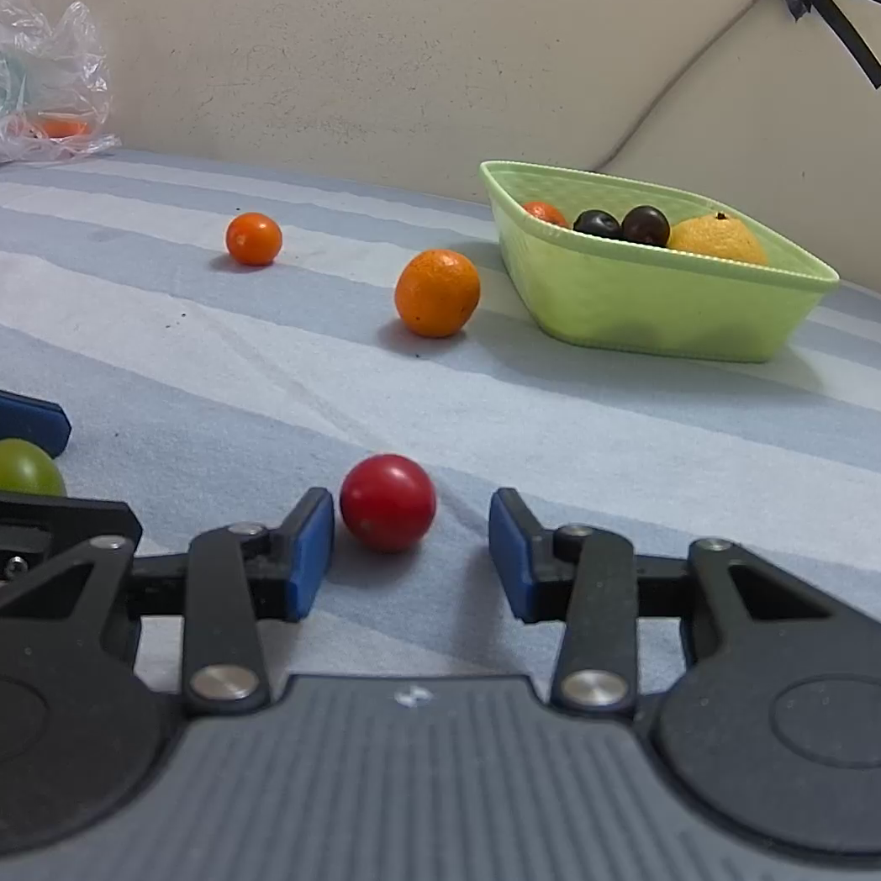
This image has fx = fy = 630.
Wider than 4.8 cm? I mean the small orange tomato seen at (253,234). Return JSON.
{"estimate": false}
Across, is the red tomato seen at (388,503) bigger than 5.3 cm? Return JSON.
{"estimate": false}
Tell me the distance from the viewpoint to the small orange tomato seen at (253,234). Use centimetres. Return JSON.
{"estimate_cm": 30.5}
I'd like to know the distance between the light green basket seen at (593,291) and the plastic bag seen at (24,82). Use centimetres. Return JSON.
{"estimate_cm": 60.6}
